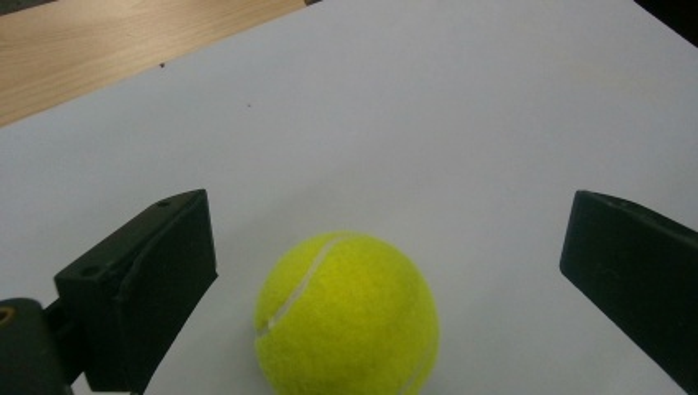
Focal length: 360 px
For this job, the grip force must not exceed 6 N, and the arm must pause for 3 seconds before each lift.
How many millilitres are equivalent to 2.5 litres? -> 2,500 millilitres
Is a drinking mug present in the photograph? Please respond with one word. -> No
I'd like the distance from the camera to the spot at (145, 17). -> About 23.4 cm.
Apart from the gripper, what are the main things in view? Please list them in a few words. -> Tennis ball, white surface, light wooden surface
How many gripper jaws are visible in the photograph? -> There are two gripper jaws visible.
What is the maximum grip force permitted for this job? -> The maximum permitted grip force is 6 N.
